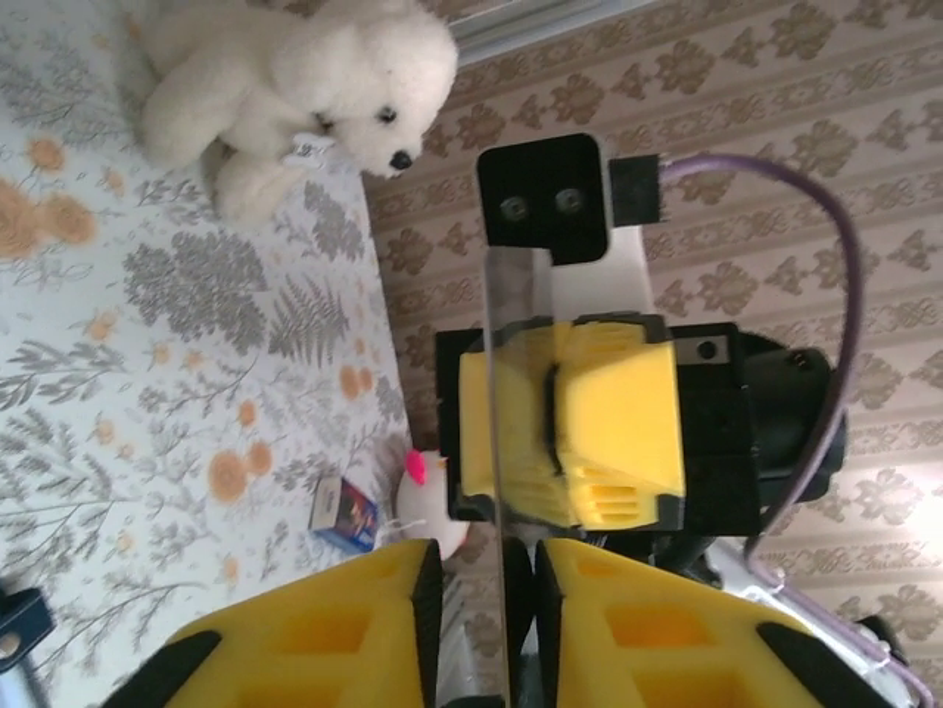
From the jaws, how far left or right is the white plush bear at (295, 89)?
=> 127 millimetres to the left
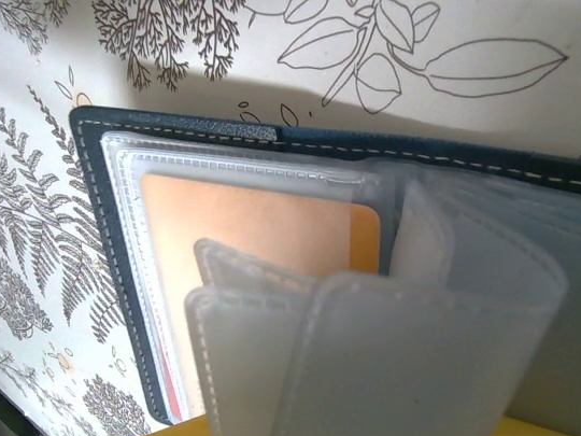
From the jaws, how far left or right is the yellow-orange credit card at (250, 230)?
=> 18 millimetres to the left
